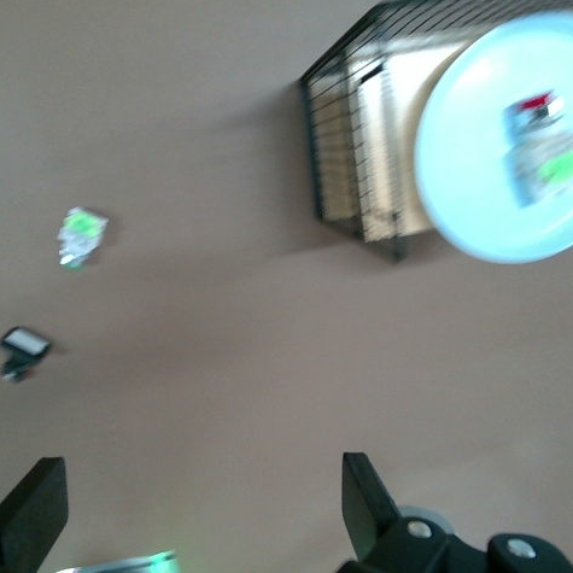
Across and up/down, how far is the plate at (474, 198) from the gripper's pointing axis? right by 20.3cm, then up by 11.6cm
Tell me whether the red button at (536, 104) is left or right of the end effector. right
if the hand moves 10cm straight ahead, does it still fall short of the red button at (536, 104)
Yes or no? yes
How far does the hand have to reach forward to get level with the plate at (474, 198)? 22.4cm
